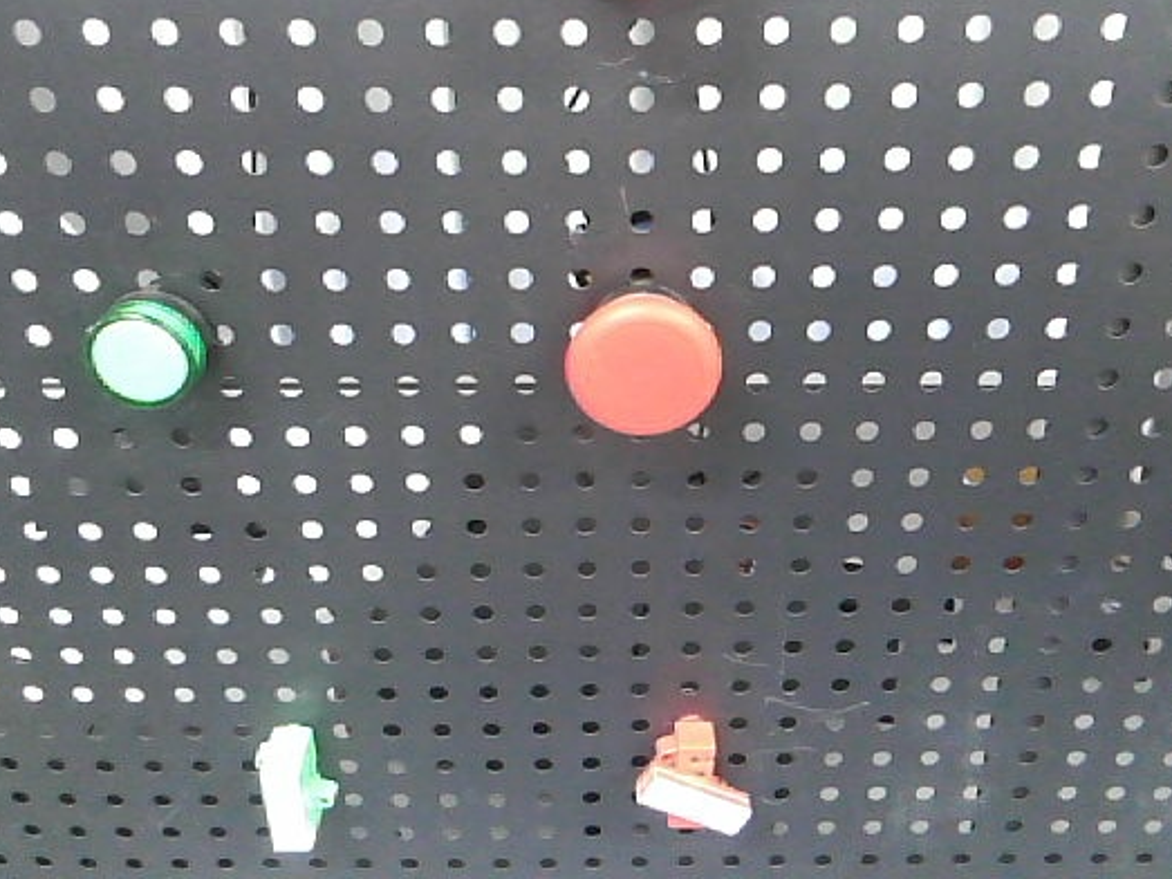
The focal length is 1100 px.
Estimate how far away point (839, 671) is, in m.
0.35
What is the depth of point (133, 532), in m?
0.32
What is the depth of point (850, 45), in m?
0.26
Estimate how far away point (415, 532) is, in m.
0.32
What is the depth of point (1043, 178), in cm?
27.7
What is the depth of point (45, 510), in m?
0.32
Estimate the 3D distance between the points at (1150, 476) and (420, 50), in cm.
23.4
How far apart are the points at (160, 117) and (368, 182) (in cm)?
5.2
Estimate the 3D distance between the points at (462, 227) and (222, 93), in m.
0.07
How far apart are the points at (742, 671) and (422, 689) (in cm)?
10.1
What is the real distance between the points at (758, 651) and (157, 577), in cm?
18.3
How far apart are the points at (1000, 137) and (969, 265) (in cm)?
3.4
